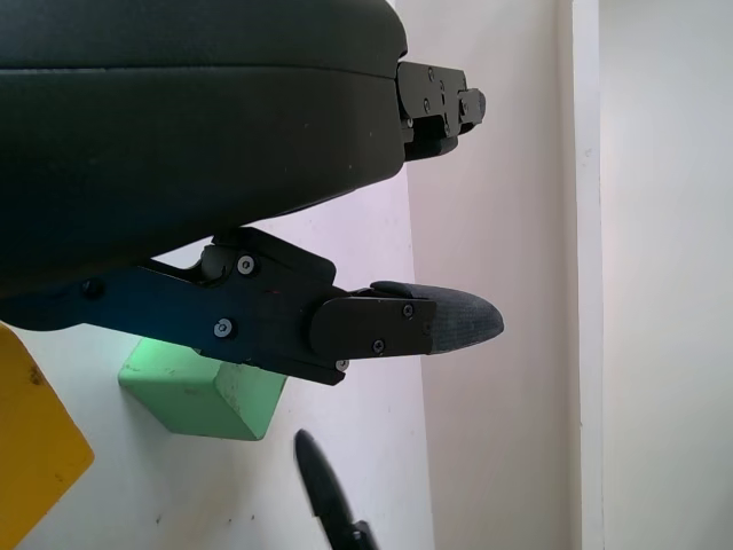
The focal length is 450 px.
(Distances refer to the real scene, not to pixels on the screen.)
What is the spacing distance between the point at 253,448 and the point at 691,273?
0.572 metres

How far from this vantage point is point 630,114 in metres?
0.548

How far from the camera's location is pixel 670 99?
535 millimetres

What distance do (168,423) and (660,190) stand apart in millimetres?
603

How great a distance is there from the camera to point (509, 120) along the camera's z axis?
53.5cm

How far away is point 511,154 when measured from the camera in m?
0.540

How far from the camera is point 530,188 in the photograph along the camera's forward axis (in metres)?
0.539

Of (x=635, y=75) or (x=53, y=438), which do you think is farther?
(x=635, y=75)

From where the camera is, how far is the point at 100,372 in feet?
0.552

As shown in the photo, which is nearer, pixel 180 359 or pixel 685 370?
pixel 180 359

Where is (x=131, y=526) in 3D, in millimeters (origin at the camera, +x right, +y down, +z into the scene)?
(-94, 102, 178)

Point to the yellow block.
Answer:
[36,457]

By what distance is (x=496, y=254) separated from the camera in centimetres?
56.4

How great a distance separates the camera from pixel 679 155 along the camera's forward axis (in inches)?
21.39

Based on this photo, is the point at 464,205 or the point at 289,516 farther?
the point at 464,205

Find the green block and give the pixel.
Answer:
(207, 395)

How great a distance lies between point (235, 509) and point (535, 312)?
43.1 centimetres

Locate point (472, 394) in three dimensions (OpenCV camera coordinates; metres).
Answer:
(0.144, 0.167, 0.604)

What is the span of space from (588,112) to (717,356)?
0.368 meters
